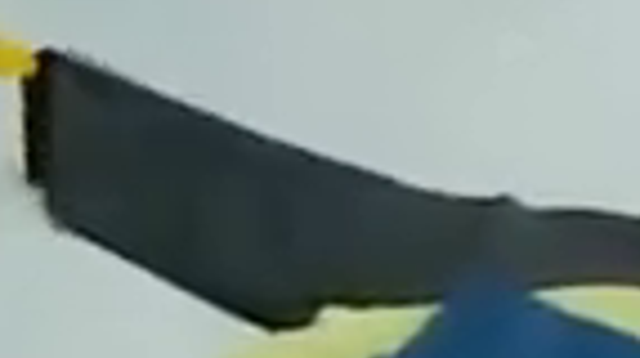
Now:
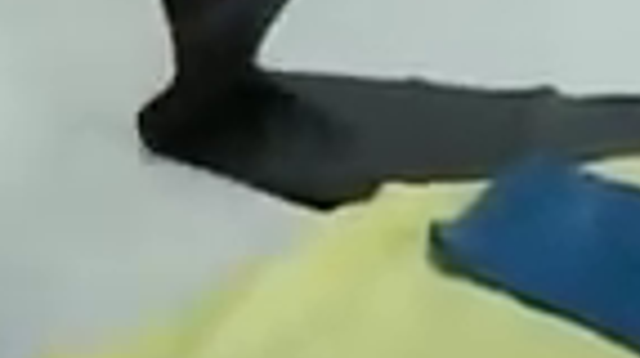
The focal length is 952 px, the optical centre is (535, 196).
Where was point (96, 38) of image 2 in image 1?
hidden
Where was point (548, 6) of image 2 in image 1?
[518, 97]
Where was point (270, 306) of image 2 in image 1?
out of view
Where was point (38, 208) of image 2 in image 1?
out of view
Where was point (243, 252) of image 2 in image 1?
out of view
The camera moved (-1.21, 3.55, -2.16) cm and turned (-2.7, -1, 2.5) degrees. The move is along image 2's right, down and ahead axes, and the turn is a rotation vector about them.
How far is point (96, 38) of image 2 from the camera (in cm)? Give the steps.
In image 1: hidden, so can't triangulate
Depth by eye ≈ 66.1 cm
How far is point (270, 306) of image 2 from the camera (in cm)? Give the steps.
In image 1: out of view, so can't triangulate
Depth by eye ≈ 34.4 cm
